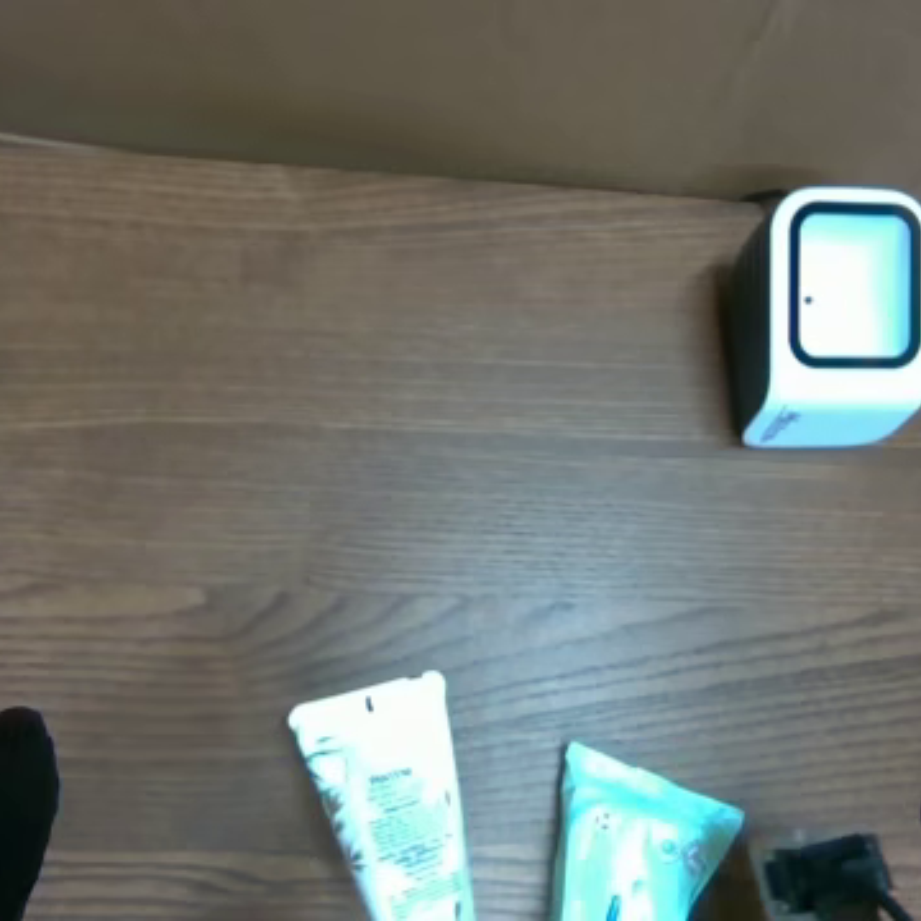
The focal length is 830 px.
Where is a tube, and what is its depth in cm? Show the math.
Location: (374, 732)
Edge pixels: (325, 812), (459, 794)
Apparent span = sqrt((459 - 325)**2 + (812 - 794)**2) = 135 px
Actual span ~ 6.2 cm
Distance = focal length * actual span / apparent span = 830 * 6.2 / 135 = 38.1 cm
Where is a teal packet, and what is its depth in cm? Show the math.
Location: (645, 835)
Edge pixels: (560, 831), (731, 845)
Apparent span = sqrt((731 - 560)**2 + (845 - 831)**2) = 172 px
Actual span ~ 8.3 cm
Distance = focal length * actual span / apparent span = 830 * 8.3 / 172 = 40.1 cm
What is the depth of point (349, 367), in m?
0.464
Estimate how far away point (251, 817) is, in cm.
39.1
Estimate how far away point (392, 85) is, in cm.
44.9
